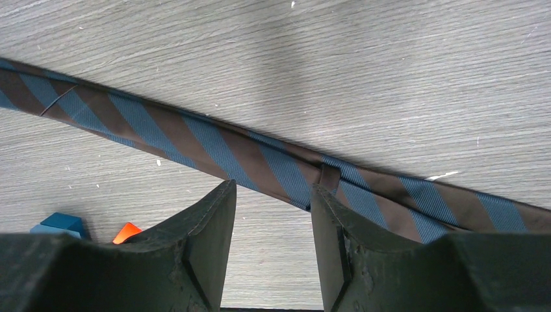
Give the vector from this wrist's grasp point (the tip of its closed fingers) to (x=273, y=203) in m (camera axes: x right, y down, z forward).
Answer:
(0.000, 0.025, 0.103)

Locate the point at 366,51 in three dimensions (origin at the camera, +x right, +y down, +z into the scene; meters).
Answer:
(0.060, -0.071, 0.188)

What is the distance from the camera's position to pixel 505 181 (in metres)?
0.21

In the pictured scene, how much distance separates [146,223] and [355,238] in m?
0.27

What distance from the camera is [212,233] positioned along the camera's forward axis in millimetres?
96

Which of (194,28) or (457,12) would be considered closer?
(457,12)

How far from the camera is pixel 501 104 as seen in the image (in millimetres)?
187

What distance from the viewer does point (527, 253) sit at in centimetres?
3.3

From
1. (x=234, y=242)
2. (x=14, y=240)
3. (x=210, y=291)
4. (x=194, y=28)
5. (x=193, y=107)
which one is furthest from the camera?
(x=234, y=242)

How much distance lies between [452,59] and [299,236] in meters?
0.19

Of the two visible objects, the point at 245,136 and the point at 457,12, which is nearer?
the point at 457,12

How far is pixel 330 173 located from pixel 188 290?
16.5 centimetres

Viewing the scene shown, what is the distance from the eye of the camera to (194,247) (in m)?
0.07

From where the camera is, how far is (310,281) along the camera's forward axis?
285mm

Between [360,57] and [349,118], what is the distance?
43 mm

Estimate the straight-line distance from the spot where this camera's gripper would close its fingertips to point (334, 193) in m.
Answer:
0.09

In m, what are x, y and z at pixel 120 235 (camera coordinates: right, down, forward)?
(-0.164, 0.082, 0.291)

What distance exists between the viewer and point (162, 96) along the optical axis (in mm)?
228

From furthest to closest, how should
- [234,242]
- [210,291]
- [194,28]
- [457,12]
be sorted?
[234,242], [194,28], [457,12], [210,291]

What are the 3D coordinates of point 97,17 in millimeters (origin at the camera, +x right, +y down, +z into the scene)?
(-136, -106, 210)

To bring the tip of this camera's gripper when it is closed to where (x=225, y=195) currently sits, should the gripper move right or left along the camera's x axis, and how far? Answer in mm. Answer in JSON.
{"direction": "left", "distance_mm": 19}

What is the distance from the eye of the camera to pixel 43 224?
0.29 m

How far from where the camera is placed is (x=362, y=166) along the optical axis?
22.3cm

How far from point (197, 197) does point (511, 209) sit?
260 mm

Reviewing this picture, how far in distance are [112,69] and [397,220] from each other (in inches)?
10.29

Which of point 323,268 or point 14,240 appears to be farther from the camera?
point 323,268

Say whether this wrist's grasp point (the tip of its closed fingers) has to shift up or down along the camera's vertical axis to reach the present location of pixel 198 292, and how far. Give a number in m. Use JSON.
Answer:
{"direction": "down", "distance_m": 0.022}
